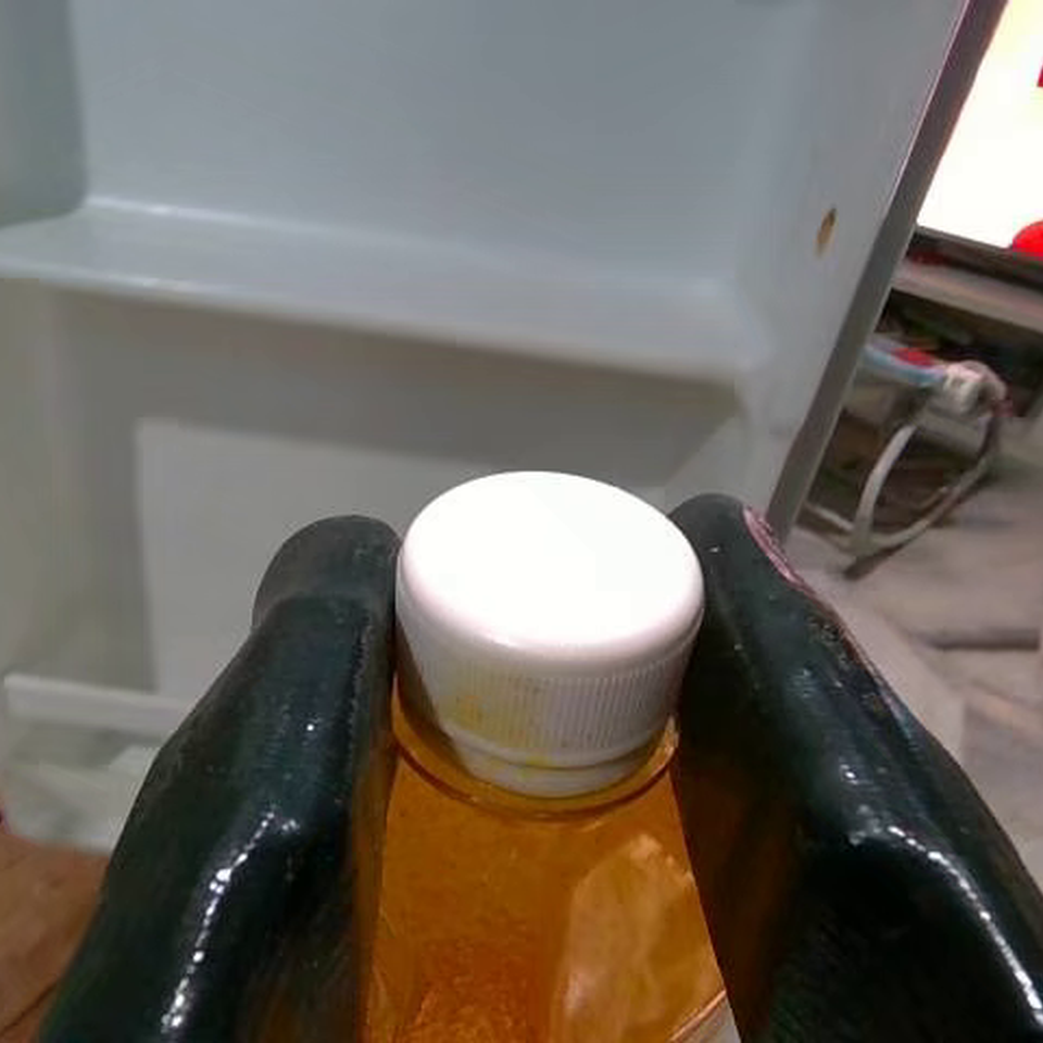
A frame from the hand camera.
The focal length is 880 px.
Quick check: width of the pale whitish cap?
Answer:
1.0 inches.
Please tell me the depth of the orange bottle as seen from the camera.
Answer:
3.5 inches.
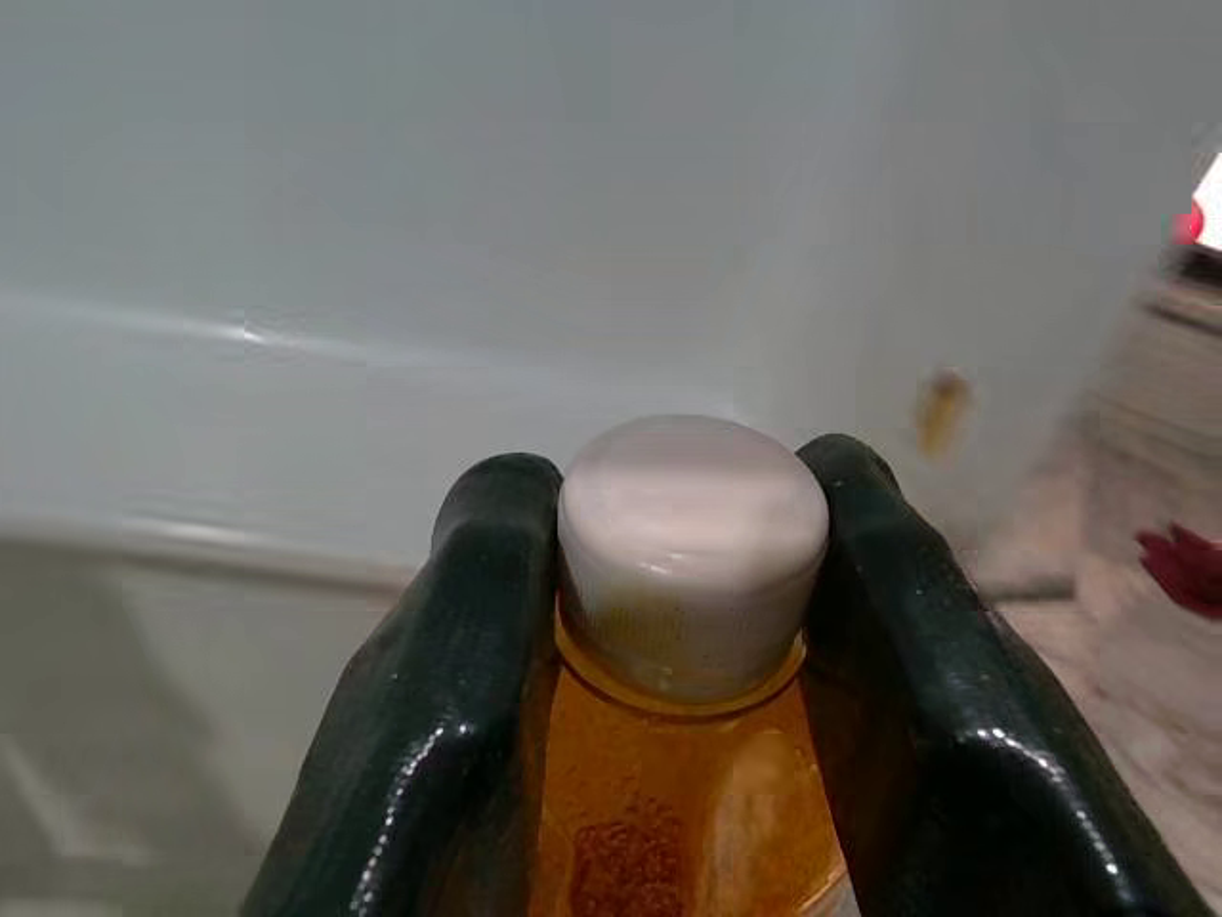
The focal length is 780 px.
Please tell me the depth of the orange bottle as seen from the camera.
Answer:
3.4 inches.
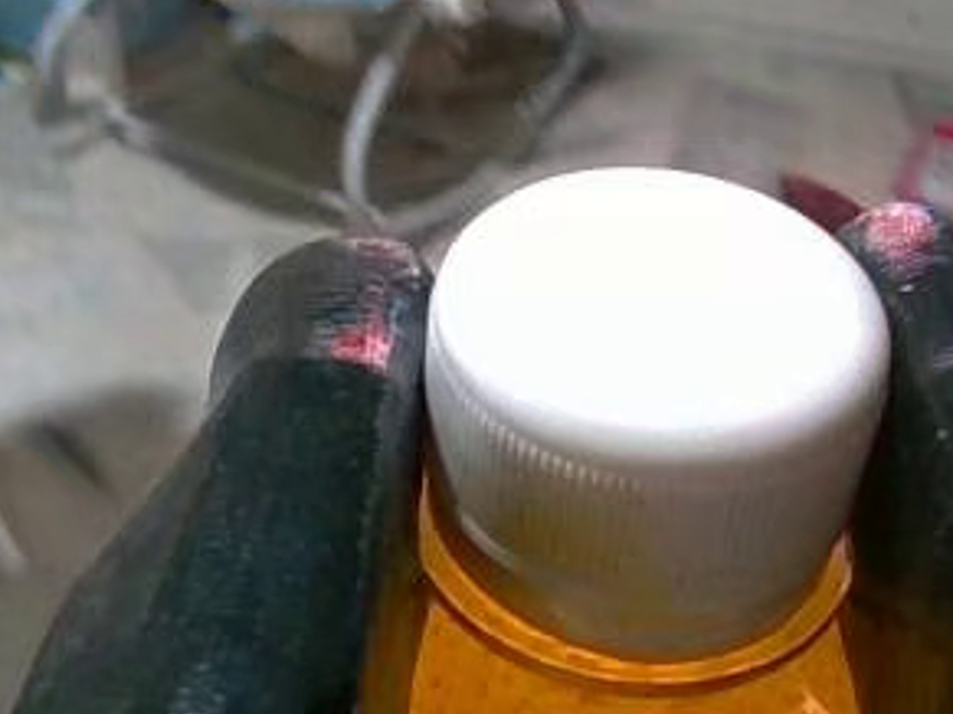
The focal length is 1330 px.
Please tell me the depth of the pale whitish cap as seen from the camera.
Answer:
2.8 inches.
